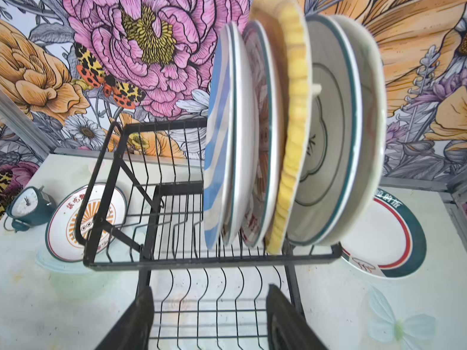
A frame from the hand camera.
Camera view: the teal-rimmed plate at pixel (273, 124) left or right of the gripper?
Right, judging by the image.

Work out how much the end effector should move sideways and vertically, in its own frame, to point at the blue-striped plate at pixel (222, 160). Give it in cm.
To center the blue-striped plate at pixel (222, 160) on the tool axis, the gripper moves 1.0 cm to the right and 4.1 cm up.

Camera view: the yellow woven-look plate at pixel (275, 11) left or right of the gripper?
Right, judging by the image.

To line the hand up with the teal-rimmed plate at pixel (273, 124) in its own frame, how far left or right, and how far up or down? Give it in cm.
The in-plane displacement from the gripper axis to the teal-rimmed plate at pixel (273, 124) amounts to 3.9 cm to the right and 6.4 cm up.

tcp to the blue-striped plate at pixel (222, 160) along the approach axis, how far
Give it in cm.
5.9 cm.

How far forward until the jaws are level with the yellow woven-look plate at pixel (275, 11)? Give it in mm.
88 mm.

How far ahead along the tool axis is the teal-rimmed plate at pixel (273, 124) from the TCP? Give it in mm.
Estimated 55 mm.

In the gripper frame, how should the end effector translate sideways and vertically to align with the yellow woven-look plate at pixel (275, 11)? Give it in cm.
Shift 4.2 cm to the right and 11.9 cm up.

